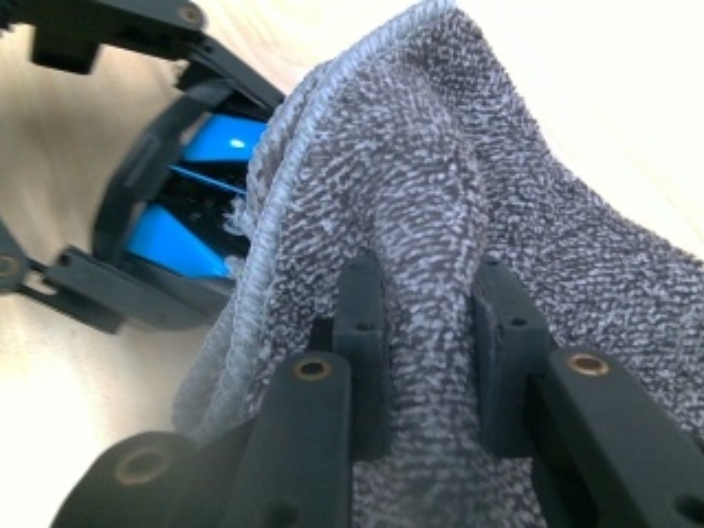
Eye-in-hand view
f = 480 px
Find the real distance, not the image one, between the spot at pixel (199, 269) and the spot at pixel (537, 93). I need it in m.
around 0.138 m
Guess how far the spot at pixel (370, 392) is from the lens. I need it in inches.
around 2.9 in
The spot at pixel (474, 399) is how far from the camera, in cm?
around 8.2 cm
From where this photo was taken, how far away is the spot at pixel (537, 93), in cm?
around 17.8 cm
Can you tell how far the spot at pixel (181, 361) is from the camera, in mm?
around 151 mm
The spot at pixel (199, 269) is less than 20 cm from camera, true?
yes
